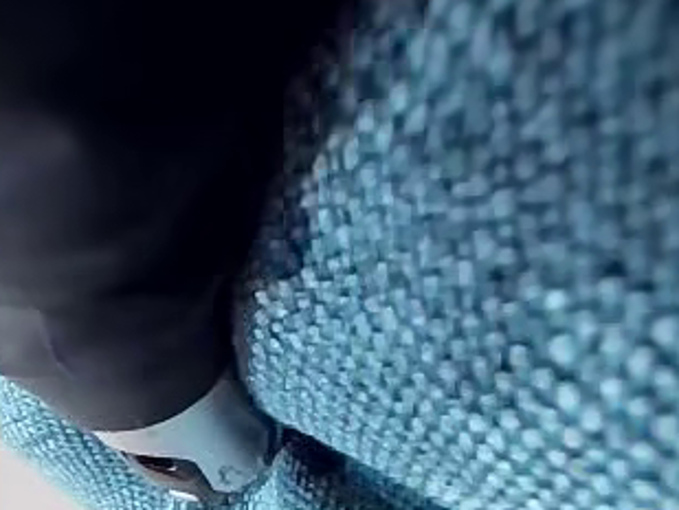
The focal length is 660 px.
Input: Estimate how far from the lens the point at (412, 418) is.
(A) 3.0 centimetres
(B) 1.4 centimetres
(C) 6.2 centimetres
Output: C
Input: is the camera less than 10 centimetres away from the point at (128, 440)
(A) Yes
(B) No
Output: A
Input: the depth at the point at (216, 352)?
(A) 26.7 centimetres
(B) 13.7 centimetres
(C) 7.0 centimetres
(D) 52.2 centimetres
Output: C
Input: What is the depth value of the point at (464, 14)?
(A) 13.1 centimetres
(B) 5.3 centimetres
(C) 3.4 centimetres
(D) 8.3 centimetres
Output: B
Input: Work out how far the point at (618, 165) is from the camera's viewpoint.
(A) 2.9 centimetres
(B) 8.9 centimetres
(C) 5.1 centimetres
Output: C
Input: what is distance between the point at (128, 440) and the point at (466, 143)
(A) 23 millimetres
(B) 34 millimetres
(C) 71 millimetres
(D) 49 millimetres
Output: D
